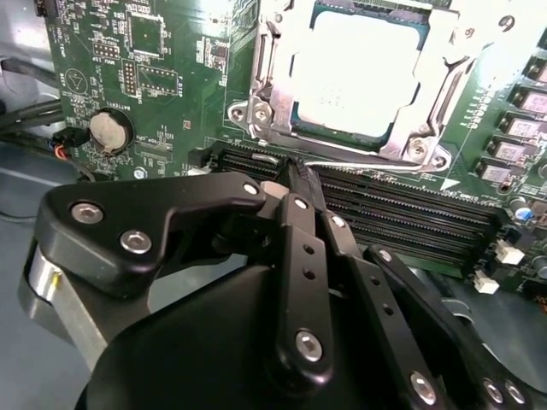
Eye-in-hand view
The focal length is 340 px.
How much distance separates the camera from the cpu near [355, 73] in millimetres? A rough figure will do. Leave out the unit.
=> 133
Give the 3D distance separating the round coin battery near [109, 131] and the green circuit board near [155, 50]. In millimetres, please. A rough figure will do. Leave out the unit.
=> 49
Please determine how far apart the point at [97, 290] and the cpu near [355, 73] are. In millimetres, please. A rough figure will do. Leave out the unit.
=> 116
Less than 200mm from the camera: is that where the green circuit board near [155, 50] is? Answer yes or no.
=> yes
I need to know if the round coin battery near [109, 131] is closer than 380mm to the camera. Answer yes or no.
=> yes
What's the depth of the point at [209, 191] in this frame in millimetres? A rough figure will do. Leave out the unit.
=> 102
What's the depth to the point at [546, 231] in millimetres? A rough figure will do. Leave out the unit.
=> 159
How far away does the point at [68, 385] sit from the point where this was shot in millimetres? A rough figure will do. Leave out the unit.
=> 113
